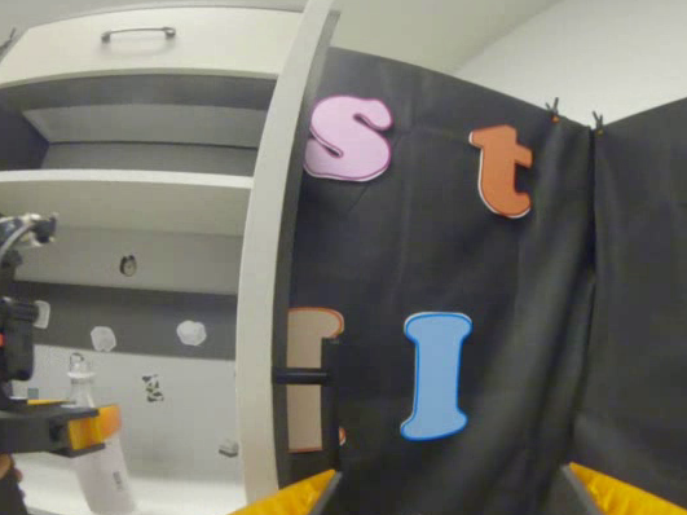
**Question:** Checking: how far is pixel (506, 263) from my camera right now?
**Answer:** 94.5 cm

**Question:** What's the depth of pixel (481, 422) in this frame?
**Answer:** 86.0 cm

**Question:** Of pixel (537, 154) and pixel (677, 180), which is a longer way from the camera?
**Answer:** pixel (537, 154)

**Question:** Compare the depth of pixel (155, 207) and pixel (617, 211). Which is farther?
**Answer:** pixel (617, 211)

**Question:** What's the distance from my viewpoint to pixel (519, 32)?
**Answer:** 164.6 cm

**Question:** Say how far pixel (677, 180) is from pixel (481, 422).
**Answer:** 83.1 cm

